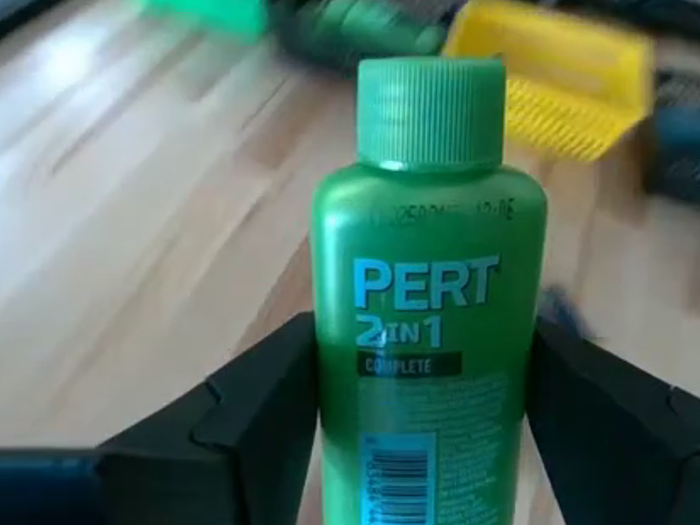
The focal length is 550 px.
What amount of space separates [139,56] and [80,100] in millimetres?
71

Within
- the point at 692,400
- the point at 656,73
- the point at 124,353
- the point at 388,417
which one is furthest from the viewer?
the point at 656,73

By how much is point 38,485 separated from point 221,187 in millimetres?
364

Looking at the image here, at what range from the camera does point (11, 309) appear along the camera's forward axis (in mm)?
315

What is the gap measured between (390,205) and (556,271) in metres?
0.318

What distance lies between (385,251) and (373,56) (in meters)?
0.392

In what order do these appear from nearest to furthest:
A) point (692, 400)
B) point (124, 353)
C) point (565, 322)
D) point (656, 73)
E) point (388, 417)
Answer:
1. point (692, 400)
2. point (388, 417)
3. point (124, 353)
4. point (565, 322)
5. point (656, 73)

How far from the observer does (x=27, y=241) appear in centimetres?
34.4

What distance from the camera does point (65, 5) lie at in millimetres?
504

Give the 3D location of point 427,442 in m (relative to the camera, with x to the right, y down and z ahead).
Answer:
(0.013, 0.029, 0.090)

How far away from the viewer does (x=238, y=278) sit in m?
0.342

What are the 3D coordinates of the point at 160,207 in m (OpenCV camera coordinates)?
(-0.126, -0.037, 0.370)

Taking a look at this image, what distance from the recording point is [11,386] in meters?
0.288

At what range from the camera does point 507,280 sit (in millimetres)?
85

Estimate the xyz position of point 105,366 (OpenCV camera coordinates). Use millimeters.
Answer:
(-131, 56, 300)

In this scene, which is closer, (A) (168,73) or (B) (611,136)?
(B) (611,136)

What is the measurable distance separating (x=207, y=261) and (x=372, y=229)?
28.2cm

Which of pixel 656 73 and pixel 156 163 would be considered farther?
pixel 656 73

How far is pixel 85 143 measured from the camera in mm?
400

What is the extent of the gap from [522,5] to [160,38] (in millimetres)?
375

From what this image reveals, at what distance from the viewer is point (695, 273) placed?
1.244ft

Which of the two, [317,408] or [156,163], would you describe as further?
[156,163]

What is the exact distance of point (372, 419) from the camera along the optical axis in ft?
0.296
